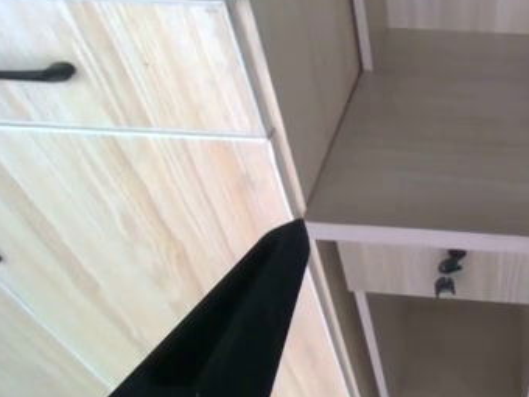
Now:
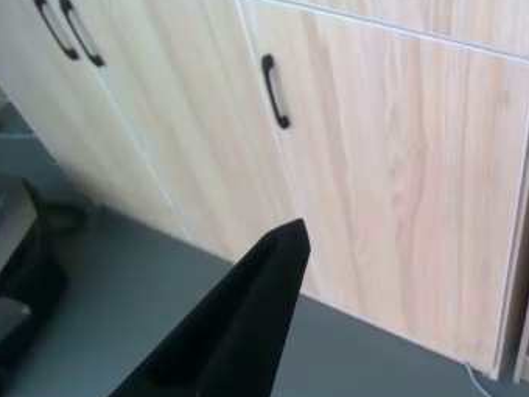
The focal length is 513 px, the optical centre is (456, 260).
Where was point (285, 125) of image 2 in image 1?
out of view
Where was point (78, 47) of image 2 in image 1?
out of view
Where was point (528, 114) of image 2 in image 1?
[281, 193]
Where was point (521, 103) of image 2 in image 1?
[269, 183]
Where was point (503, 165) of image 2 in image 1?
hidden
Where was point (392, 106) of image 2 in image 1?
[121, 214]
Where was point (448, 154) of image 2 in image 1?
[213, 251]
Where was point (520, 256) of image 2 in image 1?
[342, 326]
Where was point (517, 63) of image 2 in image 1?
[243, 142]
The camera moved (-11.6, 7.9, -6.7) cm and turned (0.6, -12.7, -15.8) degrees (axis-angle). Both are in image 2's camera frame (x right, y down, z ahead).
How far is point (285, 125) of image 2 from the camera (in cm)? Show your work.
Match in image 1: out of view, so can't triangulate
Depth by eye: about 74.4 cm
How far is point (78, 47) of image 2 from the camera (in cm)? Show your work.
Match in image 1: out of view, so can't triangulate
Depth by eye: about 82.9 cm
